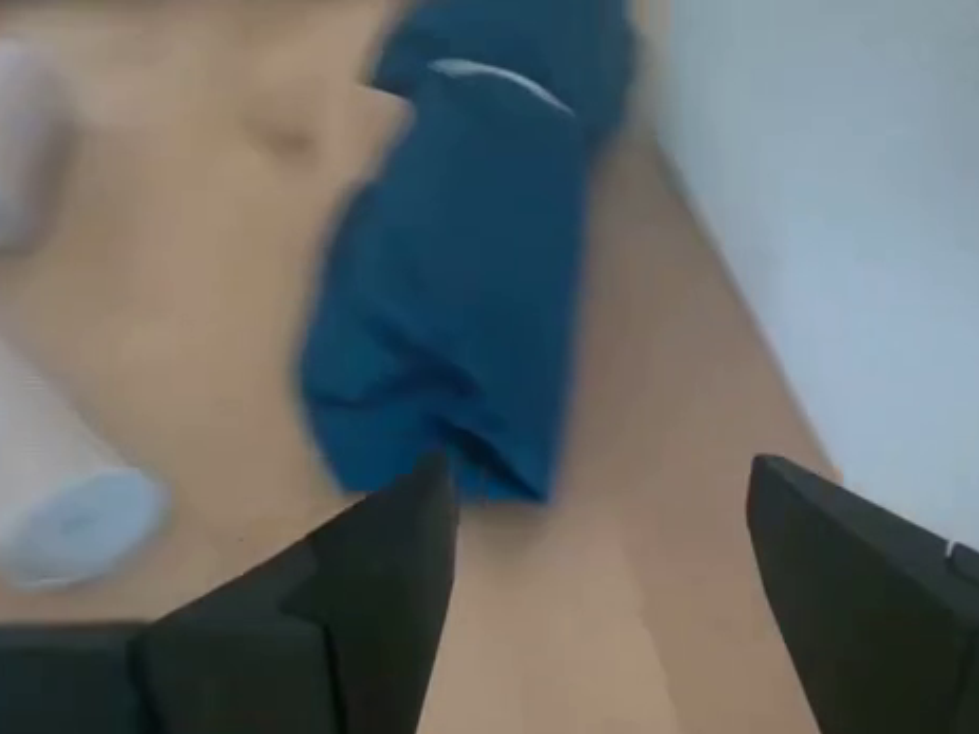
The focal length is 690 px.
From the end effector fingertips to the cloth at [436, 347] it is 4.4in.
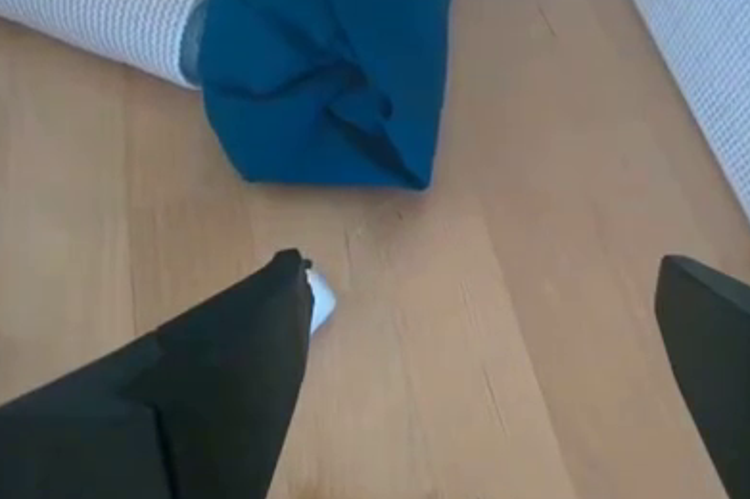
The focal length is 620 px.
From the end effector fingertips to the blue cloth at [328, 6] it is 5.6in.
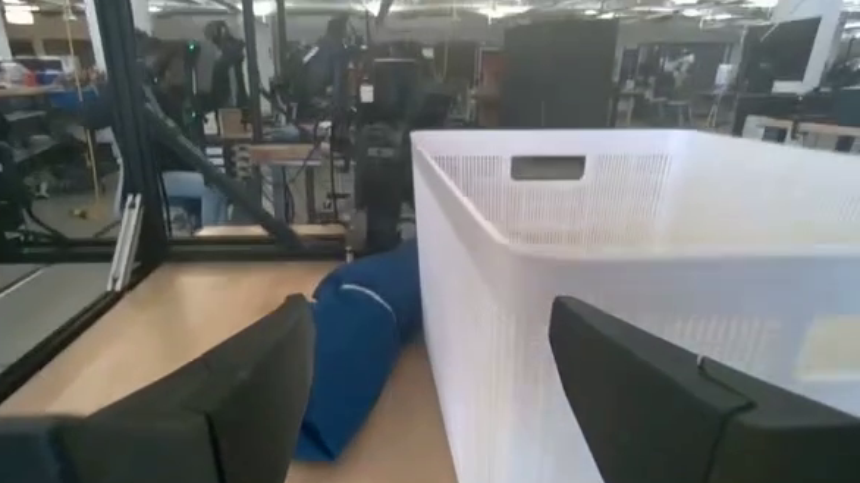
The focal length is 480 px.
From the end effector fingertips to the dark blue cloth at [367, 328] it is 12.7in.
